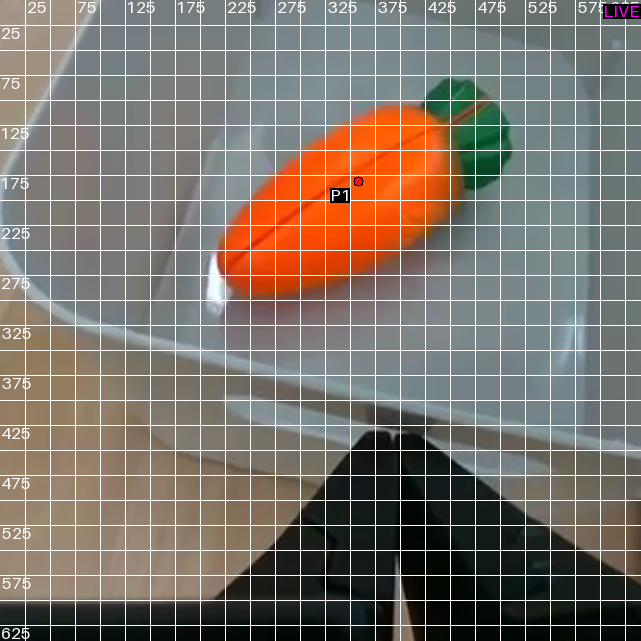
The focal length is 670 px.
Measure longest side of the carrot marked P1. About 0.092 meters
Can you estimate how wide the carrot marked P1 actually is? About 0.036 meters
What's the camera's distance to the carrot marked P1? About 0.169 meters
